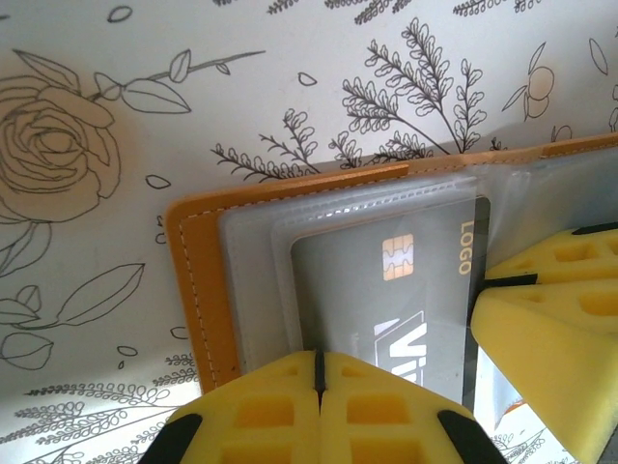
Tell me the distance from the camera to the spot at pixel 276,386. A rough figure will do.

approximately 7 cm

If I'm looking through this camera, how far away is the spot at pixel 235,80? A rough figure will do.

approximately 7 cm

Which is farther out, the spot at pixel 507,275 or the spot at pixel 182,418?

the spot at pixel 507,275

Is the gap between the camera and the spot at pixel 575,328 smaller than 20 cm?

yep

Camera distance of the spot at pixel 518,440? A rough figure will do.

approximately 17 cm

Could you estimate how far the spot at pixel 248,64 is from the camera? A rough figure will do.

approximately 7 cm

